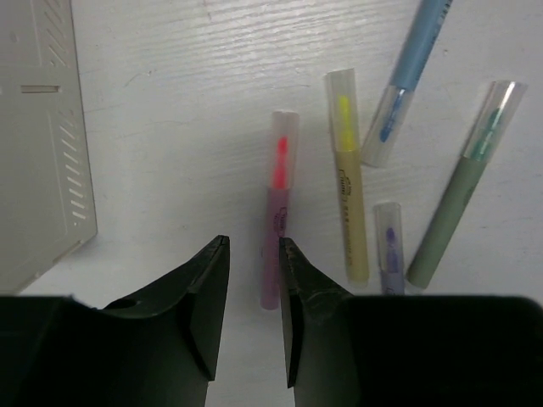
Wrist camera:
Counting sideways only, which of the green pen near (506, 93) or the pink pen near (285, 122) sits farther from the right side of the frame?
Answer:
The pink pen.
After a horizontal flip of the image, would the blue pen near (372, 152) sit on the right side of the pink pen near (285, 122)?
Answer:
No.
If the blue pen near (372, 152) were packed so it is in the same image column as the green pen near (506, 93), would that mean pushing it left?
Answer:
No.
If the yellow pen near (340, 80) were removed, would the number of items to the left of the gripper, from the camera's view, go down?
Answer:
No.
